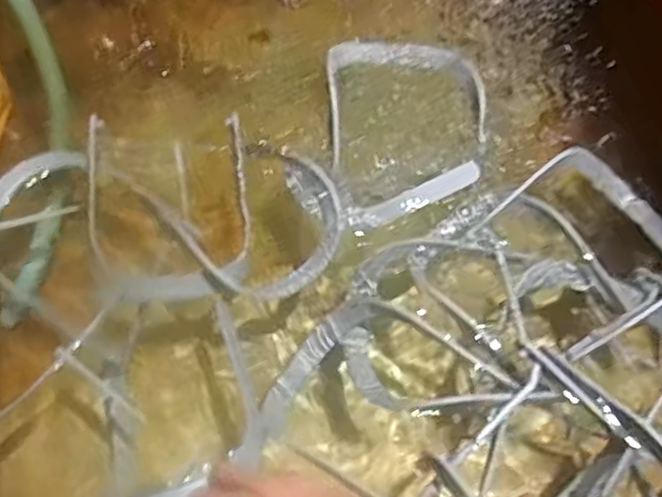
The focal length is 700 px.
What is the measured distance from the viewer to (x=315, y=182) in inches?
27.76

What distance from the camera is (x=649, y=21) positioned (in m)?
0.797

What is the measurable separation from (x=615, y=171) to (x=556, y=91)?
110 mm

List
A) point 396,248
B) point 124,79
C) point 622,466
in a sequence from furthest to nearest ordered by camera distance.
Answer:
point 124,79 > point 396,248 > point 622,466

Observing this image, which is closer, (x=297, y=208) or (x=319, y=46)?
(x=297, y=208)

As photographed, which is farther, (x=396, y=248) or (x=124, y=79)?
(x=124, y=79)

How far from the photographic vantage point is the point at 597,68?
0.816 m

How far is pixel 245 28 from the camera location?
2.674 feet

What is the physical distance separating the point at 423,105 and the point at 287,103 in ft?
0.480

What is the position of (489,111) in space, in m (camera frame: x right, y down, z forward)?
(0.171, -0.149, 0.768)

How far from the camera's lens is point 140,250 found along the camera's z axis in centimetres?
77.6

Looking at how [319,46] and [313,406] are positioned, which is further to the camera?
[319,46]

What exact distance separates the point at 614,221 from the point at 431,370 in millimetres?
249

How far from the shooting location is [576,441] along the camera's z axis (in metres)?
0.704

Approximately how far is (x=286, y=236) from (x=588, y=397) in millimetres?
318

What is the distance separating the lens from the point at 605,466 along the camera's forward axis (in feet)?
2.086

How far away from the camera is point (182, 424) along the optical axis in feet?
2.315

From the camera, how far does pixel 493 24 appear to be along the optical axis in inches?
32.49

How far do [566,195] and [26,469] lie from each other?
0.622 m

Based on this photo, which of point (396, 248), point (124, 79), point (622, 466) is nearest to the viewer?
point (622, 466)

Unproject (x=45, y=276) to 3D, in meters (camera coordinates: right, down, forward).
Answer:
(-0.303, 0.030, 0.721)

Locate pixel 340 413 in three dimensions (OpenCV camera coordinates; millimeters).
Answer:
(10, 167, 710)

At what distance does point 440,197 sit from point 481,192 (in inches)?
1.71
